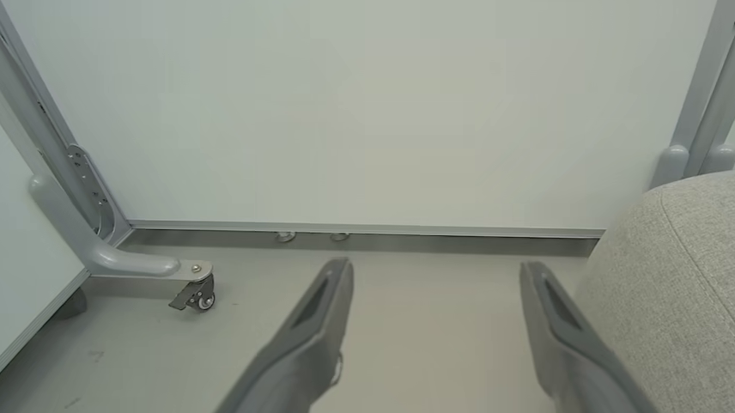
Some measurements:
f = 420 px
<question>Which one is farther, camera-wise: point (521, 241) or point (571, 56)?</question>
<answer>Point (521, 241) is further away.</answer>
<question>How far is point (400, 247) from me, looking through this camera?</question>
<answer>I'd estimate 799 mm.</answer>
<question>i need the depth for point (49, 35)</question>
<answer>Maybe 652 mm.</answer>
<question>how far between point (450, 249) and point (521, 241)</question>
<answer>Approximately 138 mm.</answer>
